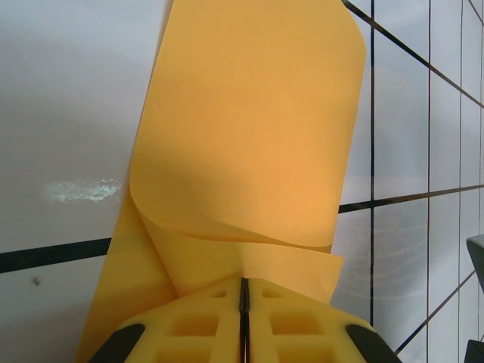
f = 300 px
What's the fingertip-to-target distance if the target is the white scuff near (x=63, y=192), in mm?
The gap is 59 millimeters.

